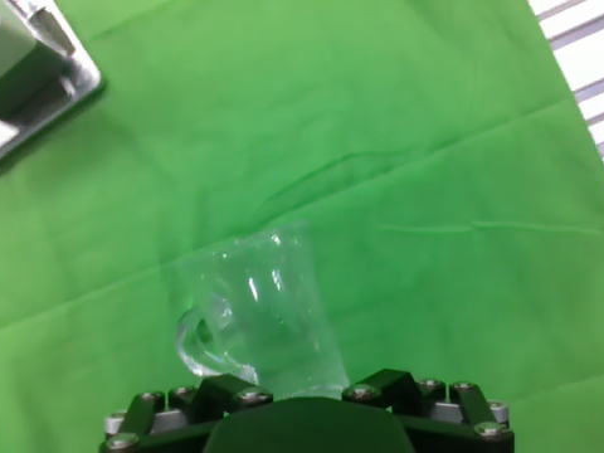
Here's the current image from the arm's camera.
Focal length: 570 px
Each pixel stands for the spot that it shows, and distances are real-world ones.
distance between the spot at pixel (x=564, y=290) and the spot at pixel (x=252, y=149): 24 cm
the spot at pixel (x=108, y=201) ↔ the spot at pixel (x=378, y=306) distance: 21 cm
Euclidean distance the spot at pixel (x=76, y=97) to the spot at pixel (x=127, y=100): 4 cm
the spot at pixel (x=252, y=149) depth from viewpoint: 41 cm
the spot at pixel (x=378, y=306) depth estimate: 40 cm
